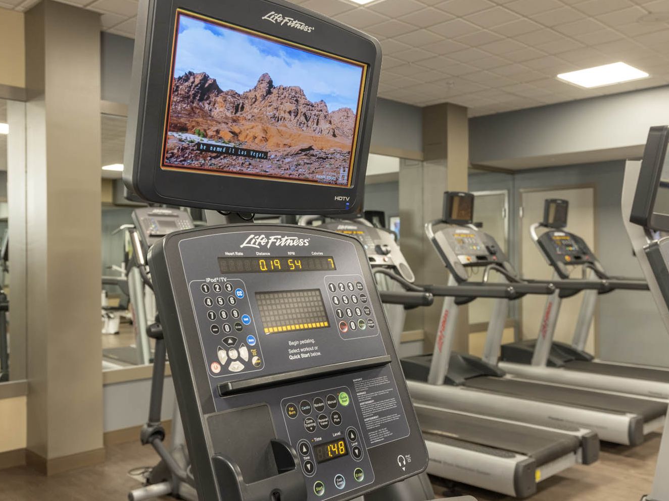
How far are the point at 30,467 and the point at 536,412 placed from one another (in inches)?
130

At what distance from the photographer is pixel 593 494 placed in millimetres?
3498

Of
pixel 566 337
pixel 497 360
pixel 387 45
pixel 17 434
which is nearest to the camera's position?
pixel 17 434

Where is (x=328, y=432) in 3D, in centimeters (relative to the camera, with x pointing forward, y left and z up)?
(95, 1, -27)

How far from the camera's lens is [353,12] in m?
4.24

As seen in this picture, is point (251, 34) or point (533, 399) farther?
point (533, 399)

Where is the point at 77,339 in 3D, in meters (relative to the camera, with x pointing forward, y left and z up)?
(4.01, 1.60, -0.55)

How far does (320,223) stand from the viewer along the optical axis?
5442mm

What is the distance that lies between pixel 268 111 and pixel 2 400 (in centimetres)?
365

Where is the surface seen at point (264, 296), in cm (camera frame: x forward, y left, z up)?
(99, 11, -7)

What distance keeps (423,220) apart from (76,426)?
13.5 feet

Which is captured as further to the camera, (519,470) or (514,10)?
(514,10)

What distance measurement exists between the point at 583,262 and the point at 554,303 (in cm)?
49

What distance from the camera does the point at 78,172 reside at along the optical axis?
158 inches

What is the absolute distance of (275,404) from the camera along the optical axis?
3.02 ft

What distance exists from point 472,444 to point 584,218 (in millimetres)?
4697

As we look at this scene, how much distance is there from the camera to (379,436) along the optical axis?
3.32 ft

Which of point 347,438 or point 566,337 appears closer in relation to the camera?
point 347,438

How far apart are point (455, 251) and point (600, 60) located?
2016 millimetres

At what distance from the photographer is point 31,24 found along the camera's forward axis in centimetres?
403

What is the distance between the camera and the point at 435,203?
6791mm

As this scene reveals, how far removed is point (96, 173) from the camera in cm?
407

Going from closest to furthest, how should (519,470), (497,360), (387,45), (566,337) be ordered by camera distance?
1. (519,470)
2. (387,45)
3. (497,360)
4. (566,337)
